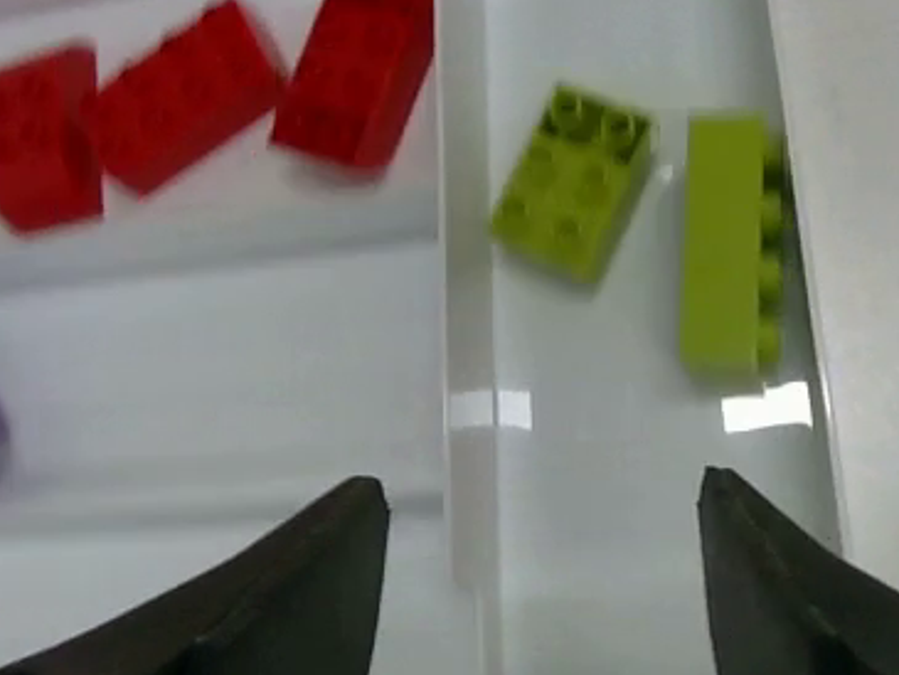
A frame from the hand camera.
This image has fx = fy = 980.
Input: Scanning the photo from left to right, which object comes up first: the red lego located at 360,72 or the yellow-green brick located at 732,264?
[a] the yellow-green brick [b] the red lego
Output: b
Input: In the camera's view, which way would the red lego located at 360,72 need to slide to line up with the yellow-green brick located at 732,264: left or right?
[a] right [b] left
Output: a
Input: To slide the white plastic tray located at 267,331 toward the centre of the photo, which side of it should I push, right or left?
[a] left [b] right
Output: a
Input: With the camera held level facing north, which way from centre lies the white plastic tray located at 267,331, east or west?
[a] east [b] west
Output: b
